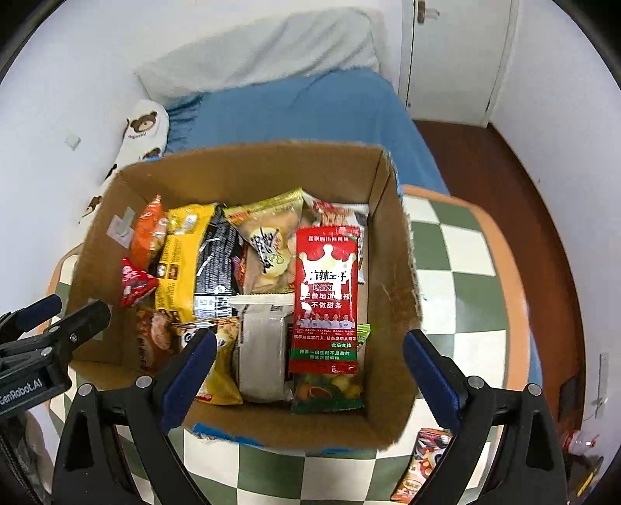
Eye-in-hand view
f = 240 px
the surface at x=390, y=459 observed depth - 192 mm
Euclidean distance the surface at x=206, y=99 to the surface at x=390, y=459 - 1679 mm
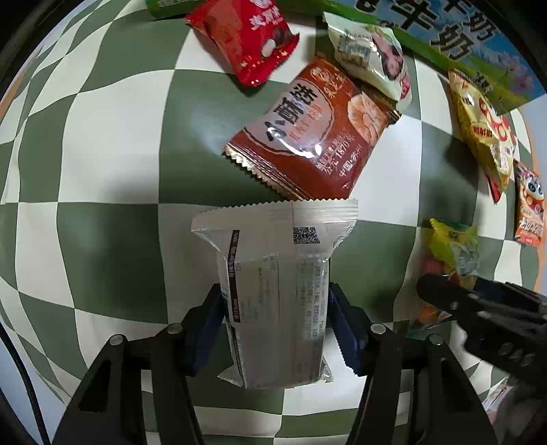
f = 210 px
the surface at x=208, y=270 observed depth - 121 mm
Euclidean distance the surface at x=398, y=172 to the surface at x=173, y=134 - 157 mm
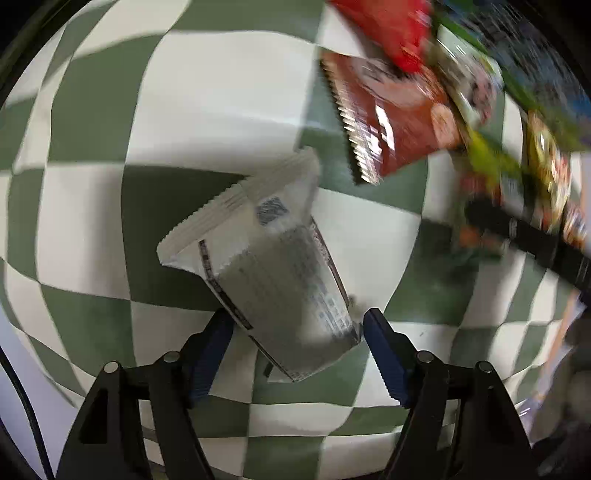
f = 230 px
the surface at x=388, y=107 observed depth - 90 mm
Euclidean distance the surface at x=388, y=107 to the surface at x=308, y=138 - 46 mm
